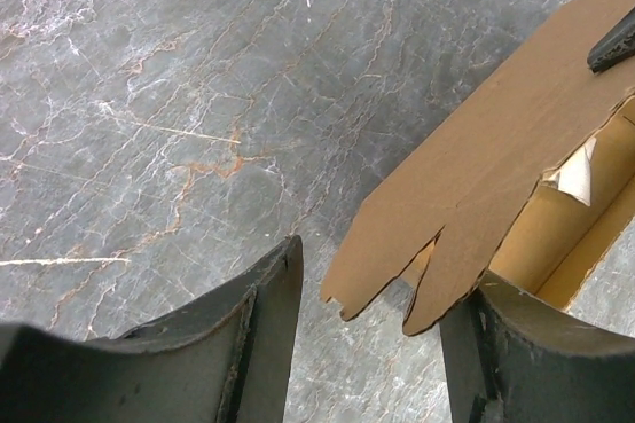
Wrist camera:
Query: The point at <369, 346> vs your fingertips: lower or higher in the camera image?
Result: lower
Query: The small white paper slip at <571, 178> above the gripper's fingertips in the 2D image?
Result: yes
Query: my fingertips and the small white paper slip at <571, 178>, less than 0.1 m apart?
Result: no
